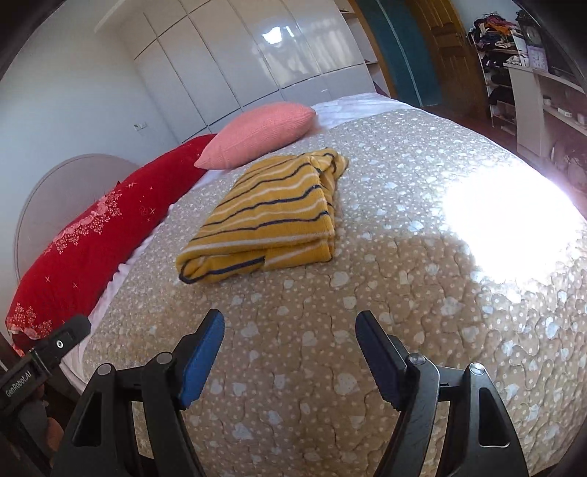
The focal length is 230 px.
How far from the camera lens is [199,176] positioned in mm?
951

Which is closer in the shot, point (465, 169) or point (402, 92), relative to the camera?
point (465, 169)

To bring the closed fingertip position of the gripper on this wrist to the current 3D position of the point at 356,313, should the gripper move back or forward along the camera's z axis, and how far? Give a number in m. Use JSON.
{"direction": "forward", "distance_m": 0.046}

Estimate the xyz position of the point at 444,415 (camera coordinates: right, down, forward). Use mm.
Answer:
(99, 101, 88)

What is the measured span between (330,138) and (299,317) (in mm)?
505

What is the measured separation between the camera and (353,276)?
204mm

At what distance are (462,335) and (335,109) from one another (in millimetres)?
1032

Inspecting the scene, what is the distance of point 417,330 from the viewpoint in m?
0.140

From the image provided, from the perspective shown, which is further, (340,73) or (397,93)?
(397,93)

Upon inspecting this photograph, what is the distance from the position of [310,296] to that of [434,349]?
0.396 feet

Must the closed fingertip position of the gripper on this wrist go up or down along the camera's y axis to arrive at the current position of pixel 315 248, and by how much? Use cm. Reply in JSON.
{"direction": "up", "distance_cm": 4.3}

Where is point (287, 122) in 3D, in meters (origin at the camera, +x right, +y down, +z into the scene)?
(0.000, -0.389, 0.579)

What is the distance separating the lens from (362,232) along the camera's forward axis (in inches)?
9.40

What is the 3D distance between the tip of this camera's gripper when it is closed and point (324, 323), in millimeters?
63

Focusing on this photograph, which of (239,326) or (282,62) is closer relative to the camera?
(239,326)

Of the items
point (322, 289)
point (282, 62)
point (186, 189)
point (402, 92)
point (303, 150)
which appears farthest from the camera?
point (402, 92)

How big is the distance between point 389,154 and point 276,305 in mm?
324

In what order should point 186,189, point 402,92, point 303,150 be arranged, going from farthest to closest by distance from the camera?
point 402,92 → point 186,189 → point 303,150

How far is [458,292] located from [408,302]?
4.5 cm

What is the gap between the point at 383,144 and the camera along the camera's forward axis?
1.254ft

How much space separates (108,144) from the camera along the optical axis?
1.268 metres

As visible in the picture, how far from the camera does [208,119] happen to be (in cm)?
195.0

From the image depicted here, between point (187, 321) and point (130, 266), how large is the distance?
419 mm

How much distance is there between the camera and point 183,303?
288mm

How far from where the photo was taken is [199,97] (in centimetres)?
176.3

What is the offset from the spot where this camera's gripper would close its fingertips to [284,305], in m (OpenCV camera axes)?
(-0.004, 0.012, 0.083)

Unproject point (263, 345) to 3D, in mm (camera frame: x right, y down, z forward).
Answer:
(-22, 80, 188)
